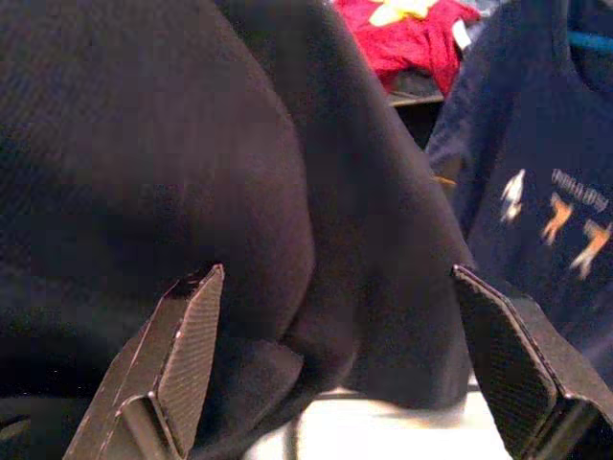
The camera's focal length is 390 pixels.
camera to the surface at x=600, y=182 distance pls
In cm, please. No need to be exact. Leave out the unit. 40
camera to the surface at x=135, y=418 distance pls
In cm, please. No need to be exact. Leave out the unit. 6
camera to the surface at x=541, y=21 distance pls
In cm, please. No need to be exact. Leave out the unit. 40
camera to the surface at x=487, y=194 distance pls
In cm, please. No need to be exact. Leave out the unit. 52
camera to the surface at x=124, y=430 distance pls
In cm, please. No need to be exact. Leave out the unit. 6
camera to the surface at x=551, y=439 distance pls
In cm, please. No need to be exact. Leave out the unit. 7
